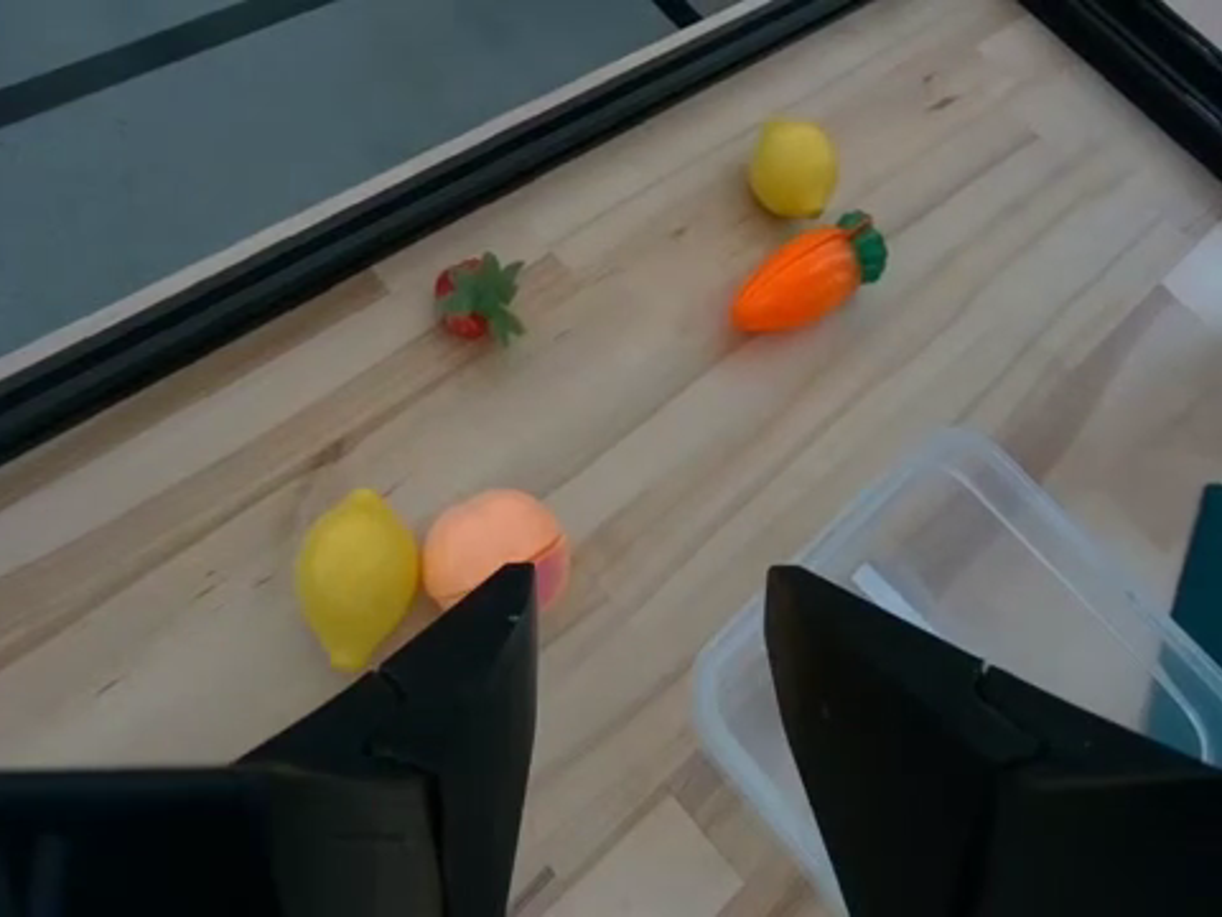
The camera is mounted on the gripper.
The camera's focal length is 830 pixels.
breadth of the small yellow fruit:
0.05 m
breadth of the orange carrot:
0.04 m
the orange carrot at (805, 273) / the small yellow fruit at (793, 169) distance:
0.06 m
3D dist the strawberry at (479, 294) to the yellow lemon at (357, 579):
0.13 m
